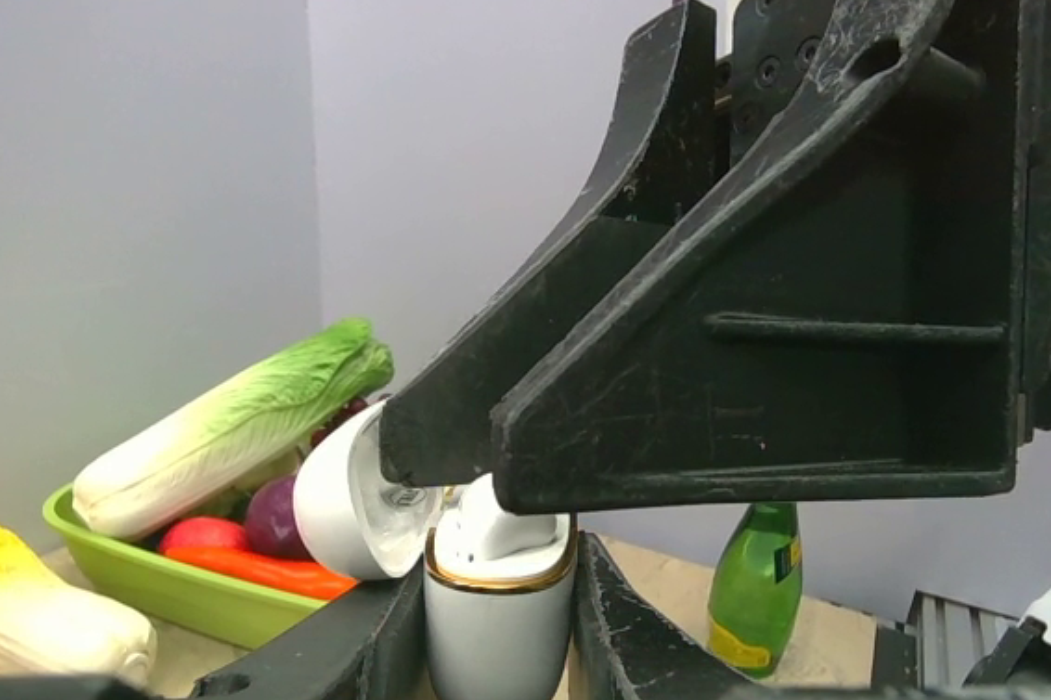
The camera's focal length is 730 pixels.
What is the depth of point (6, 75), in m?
0.547
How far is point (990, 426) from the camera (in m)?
0.109
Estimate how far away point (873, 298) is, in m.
0.113
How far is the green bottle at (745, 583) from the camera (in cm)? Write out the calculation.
Physical size: about 6.3 cm
Edges: (715, 577), (798, 596)
Size in the image = sqrt((798 - 715)^2 + (596 - 577)^2) = 85 px
Distance = focal length * physical size / size in the image = 730 * 6.3 / 85 = 54.1 cm
